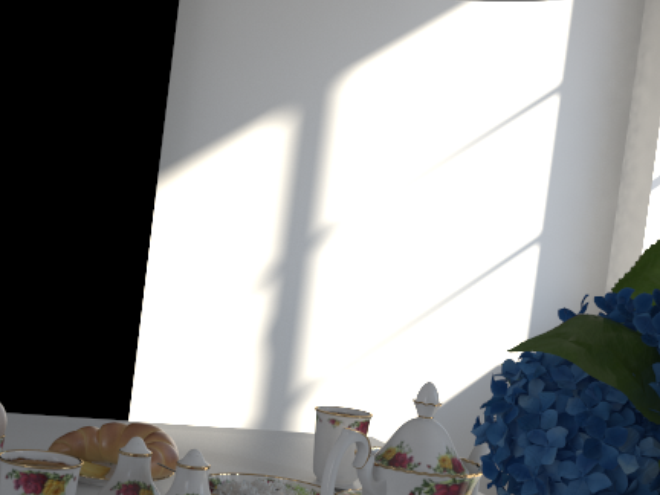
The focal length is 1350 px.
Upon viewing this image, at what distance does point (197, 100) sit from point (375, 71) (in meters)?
0.54

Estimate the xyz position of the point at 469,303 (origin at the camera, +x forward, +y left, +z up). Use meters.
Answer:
(4.11, -0.43, -0.17)

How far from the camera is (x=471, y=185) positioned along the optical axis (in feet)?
13.4

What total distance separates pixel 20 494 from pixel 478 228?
9.86ft

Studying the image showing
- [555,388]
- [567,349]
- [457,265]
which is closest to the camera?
[567,349]

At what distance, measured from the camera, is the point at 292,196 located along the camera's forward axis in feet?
12.8

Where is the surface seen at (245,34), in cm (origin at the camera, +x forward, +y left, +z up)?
(381, 24, 60)

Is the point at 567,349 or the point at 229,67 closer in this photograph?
the point at 567,349

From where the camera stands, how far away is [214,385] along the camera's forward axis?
12.6 ft

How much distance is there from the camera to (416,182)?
4.03 metres

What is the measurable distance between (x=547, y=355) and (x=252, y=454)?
1242 millimetres

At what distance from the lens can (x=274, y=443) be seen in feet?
6.64

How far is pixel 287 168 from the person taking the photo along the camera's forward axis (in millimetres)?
3883

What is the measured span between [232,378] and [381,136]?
0.83 meters

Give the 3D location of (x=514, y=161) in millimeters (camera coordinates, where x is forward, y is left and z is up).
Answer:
(4134, -562, 263)

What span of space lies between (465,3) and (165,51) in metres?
0.99

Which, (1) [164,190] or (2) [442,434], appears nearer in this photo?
(2) [442,434]

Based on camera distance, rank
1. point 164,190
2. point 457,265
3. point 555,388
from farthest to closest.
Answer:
point 457,265, point 164,190, point 555,388

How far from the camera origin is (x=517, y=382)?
72 cm

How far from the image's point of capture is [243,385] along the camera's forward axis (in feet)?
12.7

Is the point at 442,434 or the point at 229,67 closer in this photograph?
the point at 442,434

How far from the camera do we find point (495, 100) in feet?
13.4

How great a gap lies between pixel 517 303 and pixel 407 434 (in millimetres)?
3173
